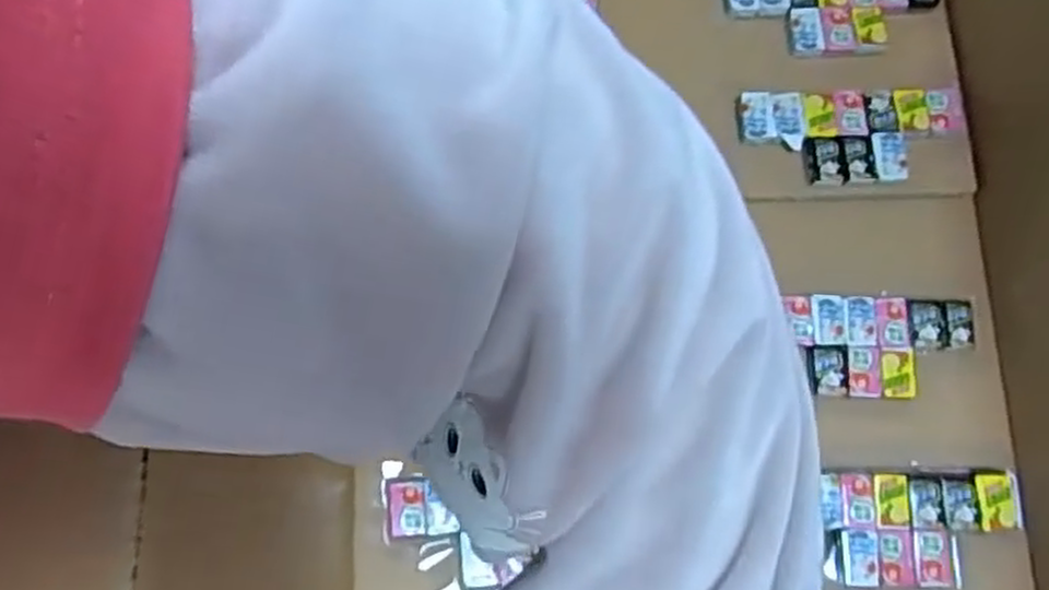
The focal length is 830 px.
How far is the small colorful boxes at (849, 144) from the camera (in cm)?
44.4
